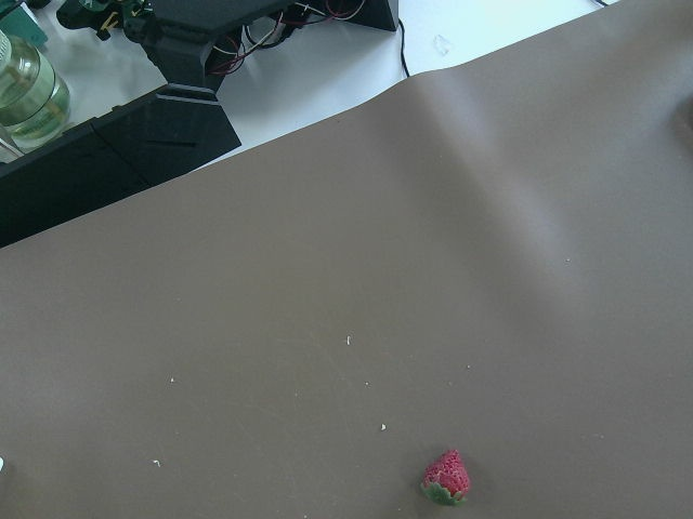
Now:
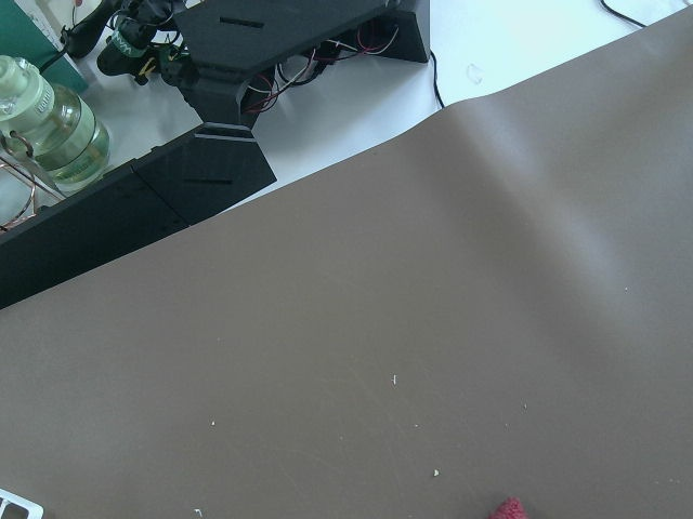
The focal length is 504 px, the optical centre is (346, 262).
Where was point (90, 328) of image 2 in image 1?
[50, 286]
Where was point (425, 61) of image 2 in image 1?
[393, 29]
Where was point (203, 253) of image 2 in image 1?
[164, 215]
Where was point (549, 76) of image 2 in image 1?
[510, 51]
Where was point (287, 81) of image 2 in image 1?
[254, 43]
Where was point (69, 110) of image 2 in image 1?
[27, 64]
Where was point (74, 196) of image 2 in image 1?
[32, 153]
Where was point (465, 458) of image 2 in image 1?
[410, 414]
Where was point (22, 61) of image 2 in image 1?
out of view
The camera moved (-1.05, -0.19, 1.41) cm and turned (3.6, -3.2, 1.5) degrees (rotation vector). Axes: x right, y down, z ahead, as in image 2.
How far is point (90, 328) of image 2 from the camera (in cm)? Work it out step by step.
Match in image 1: (50, 286)
Lens distortion: small
Corrected for the turn = (50, 286) rotated by (-3.6, 3.2, -1.5) degrees = (86, 324)
Shift in x = 86 − 90 = -4 px, too small to triangulate
Depth by eye ≈ 44.0 cm
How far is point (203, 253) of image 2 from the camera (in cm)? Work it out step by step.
Match in image 1: (164, 215)
Lens distortion: small
Corrected for the turn = (164, 215) rotated by (-3.6, 3.2, -1.5) degrees = (195, 252)
Shift in x = 195 − 203 = -8 px, too small to triangulate
Depth by eye ≈ 45.1 cm
